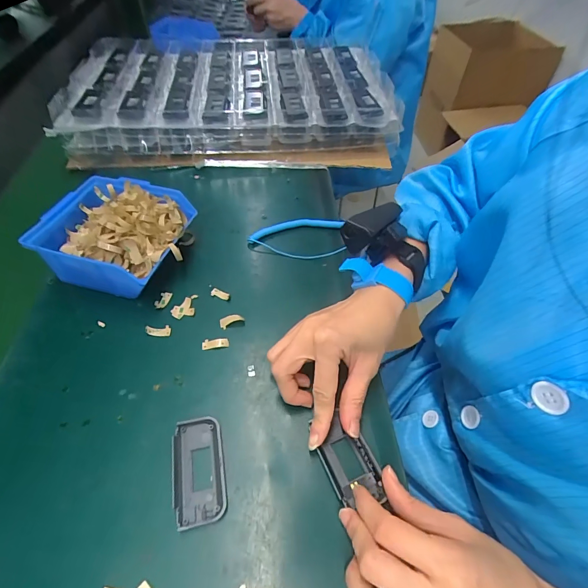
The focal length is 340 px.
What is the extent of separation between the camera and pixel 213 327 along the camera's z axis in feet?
1.162

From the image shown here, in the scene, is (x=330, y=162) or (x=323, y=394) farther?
(x=330, y=162)

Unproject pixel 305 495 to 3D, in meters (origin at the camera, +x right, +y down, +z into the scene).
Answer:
(0.009, 0.154, 0.261)

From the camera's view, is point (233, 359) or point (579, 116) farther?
point (233, 359)

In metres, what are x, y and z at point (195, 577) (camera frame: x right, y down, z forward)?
(-0.067, 0.192, 0.231)

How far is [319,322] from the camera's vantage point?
282 millimetres

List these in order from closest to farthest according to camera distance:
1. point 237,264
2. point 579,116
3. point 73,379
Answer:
point 579,116 < point 73,379 < point 237,264

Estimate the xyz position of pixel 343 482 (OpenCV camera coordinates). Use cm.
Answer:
(3.8, 14.6, 26.4)

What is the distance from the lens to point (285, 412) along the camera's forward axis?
0.989 feet

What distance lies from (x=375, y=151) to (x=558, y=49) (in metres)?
1.536

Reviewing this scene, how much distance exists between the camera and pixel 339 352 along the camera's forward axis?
26.9 cm

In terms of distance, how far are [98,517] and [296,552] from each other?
0.478ft

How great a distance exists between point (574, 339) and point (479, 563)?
14.0 centimetres

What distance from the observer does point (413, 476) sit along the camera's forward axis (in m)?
0.368

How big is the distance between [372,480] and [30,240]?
38.7cm

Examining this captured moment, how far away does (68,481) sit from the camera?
10.36 inches

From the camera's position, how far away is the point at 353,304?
0.987 ft

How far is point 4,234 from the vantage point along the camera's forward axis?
1459 millimetres

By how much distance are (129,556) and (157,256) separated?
259 millimetres

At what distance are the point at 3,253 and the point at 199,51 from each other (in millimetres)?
1386

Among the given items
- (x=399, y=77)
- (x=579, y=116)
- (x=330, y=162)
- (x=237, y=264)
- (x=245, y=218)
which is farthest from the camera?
(x=399, y=77)

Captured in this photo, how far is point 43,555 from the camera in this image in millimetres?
235

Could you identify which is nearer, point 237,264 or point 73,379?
point 73,379
